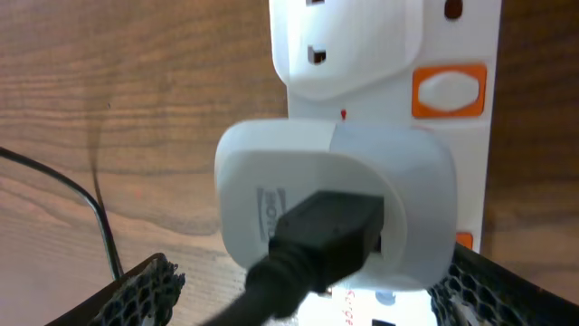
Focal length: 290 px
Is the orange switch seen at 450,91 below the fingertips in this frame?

No.

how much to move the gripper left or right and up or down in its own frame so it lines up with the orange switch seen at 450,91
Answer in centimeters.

The gripper should go 4.9 cm right and 5.4 cm up.

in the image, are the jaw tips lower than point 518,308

No.

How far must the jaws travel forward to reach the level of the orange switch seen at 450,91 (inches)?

Looks like 0.7 in.

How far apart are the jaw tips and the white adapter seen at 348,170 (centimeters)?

It's 4.4 cm.

